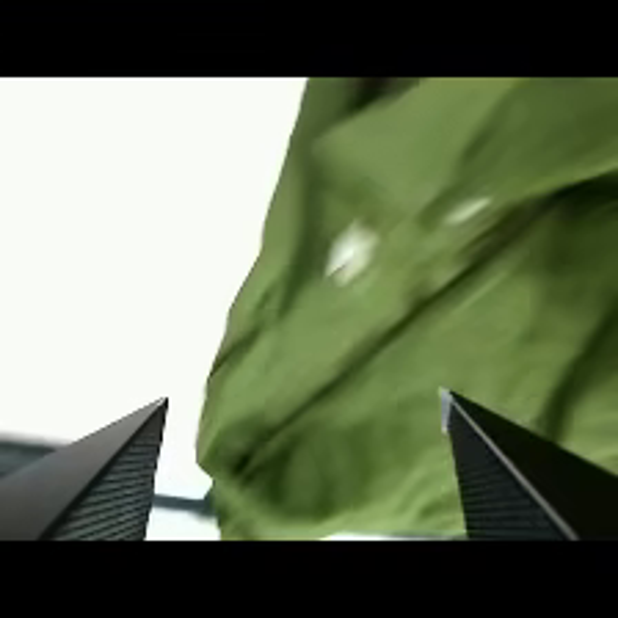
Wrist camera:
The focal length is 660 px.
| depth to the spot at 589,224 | 29.5 cm |
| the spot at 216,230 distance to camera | 27.3 cm |
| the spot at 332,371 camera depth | 30.7 cm |
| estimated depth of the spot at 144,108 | 24.8 cm |
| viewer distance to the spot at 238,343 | 28.9 cm |
